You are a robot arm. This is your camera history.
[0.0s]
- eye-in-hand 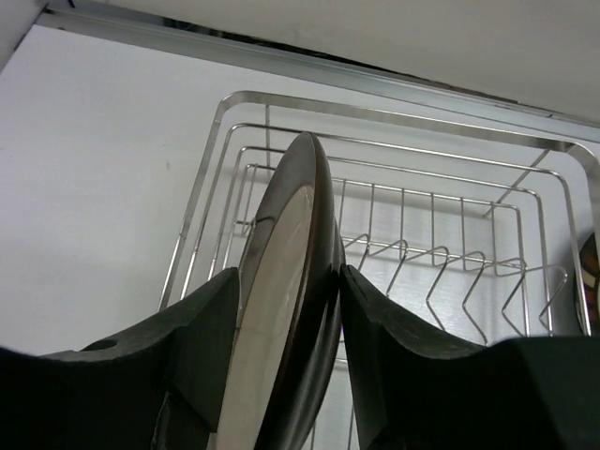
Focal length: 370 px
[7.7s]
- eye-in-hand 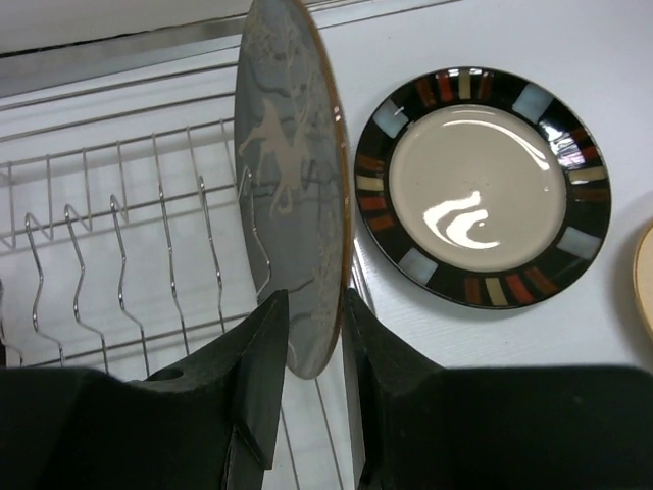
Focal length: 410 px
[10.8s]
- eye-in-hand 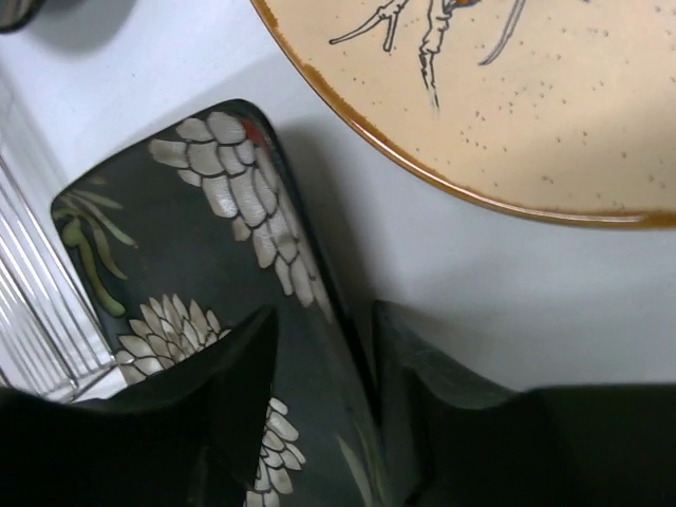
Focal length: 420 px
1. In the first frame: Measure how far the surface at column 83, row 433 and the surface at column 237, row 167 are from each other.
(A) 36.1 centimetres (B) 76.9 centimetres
A
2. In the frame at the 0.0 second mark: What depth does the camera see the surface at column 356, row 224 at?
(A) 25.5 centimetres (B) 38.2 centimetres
B
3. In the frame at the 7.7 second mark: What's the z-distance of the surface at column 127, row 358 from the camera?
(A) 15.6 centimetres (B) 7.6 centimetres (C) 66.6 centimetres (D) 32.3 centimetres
D
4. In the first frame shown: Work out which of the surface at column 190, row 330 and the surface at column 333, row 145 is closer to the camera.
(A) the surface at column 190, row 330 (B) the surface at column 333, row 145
A
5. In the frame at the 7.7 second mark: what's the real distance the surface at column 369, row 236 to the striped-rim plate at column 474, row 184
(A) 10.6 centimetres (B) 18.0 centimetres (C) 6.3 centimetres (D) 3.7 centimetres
A
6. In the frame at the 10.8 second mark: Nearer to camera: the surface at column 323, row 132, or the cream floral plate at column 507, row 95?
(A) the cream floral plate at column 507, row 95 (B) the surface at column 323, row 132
A
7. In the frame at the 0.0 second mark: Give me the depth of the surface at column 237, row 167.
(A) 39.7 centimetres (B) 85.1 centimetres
A
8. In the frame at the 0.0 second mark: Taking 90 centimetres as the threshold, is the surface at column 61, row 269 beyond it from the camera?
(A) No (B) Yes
A
